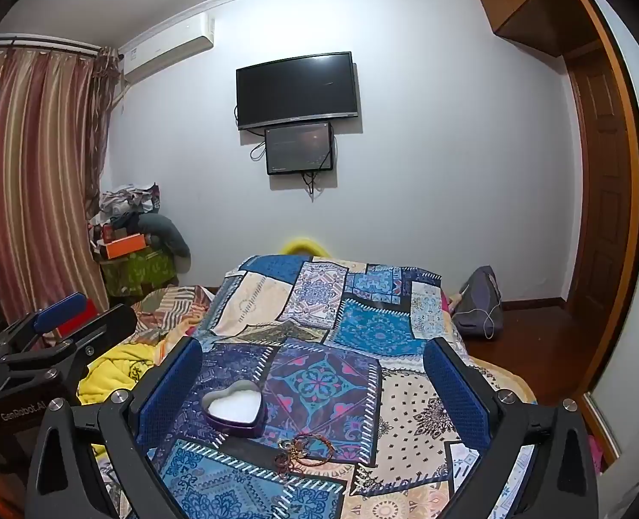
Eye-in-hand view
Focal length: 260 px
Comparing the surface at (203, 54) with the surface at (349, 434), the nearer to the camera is the surface at (349, 434).
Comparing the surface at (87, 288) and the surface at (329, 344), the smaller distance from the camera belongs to the surface at (329, 344).
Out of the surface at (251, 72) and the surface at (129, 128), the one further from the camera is the surface at (129, 128).
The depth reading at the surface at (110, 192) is 1.44 m.
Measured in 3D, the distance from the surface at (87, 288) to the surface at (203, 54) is 1.89 m.
